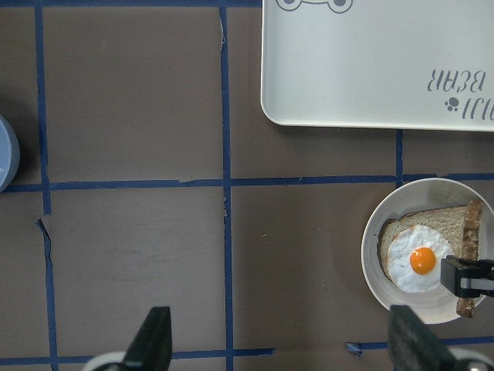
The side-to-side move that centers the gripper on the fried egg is 8.3 in right.
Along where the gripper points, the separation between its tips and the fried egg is 12.0 in.
